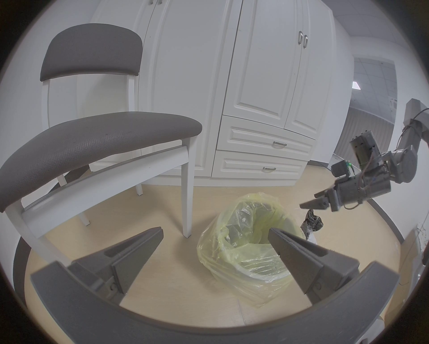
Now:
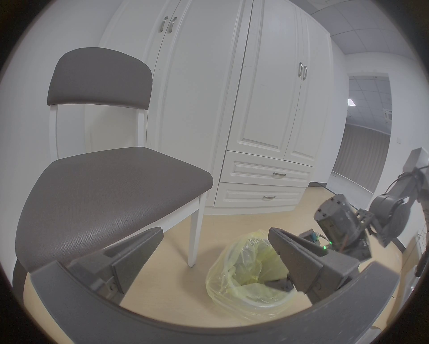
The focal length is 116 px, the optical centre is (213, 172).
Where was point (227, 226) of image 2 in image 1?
[225, 197]
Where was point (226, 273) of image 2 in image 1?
[217, 233]
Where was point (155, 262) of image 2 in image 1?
hidden
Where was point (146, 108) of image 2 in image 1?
[136, 74]
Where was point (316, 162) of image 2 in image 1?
[318, 135]
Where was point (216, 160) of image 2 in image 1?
[211, 125]
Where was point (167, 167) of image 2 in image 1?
[153, 116]
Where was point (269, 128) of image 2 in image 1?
[268, 93]
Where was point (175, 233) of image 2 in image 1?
[170, 203]
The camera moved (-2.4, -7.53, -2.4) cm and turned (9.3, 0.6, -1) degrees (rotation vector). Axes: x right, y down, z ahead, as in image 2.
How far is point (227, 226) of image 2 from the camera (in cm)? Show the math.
Same point in image 1: (225, 197)
Lens distortion: small
Without the rotation = (225, 197) rotated by (-9.3, -0.6, 1) degrees = (224, 218)
Parallax in y = 218 - 226 = -8 px, too small to triangulate
Depth ≈ 68.8 cm
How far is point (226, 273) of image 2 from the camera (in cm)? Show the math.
Same point in image 1: (217, 233)
Lens distortion: too large to triangulate
Depth ≈ 22.7 cm
